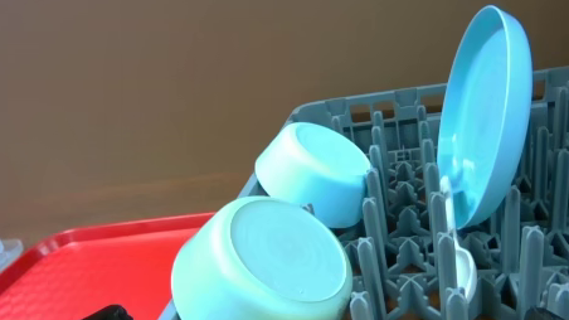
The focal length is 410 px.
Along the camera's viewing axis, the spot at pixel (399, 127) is 21.6 inches out.
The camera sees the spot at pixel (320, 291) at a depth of 9.3 inches.
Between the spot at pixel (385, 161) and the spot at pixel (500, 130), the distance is 9.8 inches.
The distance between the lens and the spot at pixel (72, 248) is 22.0 inches.
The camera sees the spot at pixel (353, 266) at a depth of 14.7 inches.
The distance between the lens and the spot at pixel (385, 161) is 19.8 inches.
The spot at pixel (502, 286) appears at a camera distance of 12.1 inches.
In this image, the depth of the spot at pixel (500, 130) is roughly 10.0 inches.
